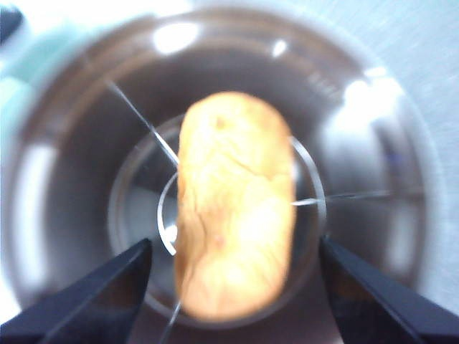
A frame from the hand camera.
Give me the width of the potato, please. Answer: 45 millimeters
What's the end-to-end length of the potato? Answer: 88 millimeters
